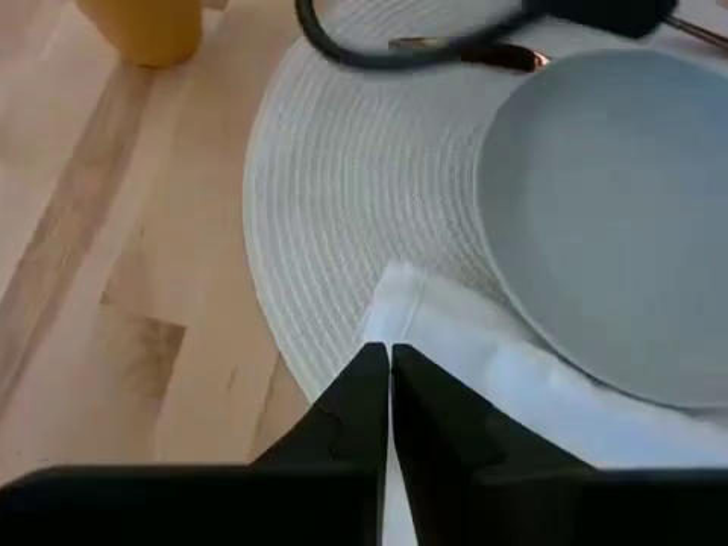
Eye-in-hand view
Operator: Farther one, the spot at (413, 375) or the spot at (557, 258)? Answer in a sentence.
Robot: The spot at (557, 258) is more distant.
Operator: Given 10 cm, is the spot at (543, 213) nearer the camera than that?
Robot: no
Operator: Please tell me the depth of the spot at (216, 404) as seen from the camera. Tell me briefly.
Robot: 22.9 cm or so.
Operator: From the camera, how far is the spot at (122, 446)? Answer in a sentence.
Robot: I'd say 21.9 cm.
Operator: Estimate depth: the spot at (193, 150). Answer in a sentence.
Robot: The spot at (193, 150) sits about 26.8 cm away.
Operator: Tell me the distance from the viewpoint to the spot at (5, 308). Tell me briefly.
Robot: Estimated at 23.2 cm.
